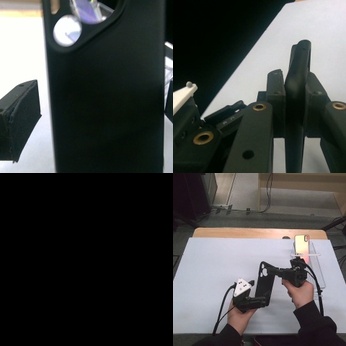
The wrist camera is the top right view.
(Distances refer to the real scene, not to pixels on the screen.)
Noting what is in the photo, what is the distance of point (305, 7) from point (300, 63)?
43.4 centimetres

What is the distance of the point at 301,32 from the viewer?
405mm

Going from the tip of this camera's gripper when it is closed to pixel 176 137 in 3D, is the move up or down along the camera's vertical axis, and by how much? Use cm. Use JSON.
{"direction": "down", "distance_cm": 3.8}

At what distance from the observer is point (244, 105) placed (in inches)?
8.52

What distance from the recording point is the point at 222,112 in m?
0.21

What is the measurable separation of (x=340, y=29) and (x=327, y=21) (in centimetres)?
5.2

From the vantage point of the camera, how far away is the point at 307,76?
0.10 metres

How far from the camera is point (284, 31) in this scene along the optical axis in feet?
1.53

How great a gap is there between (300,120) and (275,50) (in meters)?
0.38

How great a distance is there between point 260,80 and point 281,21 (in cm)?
22.5

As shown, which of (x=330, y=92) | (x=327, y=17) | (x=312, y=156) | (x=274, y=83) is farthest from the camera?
(x=327, y=17)

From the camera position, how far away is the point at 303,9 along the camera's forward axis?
1.508ft

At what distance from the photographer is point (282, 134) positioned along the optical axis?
0.09 meters

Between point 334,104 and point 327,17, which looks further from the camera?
point 327,17

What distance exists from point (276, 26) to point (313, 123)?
0.49 m

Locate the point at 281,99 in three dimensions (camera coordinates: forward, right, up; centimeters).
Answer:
(7.9, 1.1, -0.6)

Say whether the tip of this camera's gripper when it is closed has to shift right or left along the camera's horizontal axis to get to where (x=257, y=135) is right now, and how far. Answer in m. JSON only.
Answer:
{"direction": "left", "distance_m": 0.023}

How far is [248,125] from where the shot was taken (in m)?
0.06

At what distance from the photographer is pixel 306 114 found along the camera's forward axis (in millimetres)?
81

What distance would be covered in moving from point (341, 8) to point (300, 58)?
336 millimetres

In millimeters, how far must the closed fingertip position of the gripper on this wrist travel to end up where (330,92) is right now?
181

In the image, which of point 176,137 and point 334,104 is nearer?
point 334,104

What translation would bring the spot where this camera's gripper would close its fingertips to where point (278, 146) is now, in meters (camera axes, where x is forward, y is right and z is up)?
(0.168, 0.012, -0.102)

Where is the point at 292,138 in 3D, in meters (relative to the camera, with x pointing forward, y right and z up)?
(0.095, 0.020, -0.032)

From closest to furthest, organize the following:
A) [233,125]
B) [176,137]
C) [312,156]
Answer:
[176,137]
[233,125]
[312,156]

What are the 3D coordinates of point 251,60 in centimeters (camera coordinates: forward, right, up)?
(50.3, -2.2, 8.3)

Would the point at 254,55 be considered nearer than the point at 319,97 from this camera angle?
No
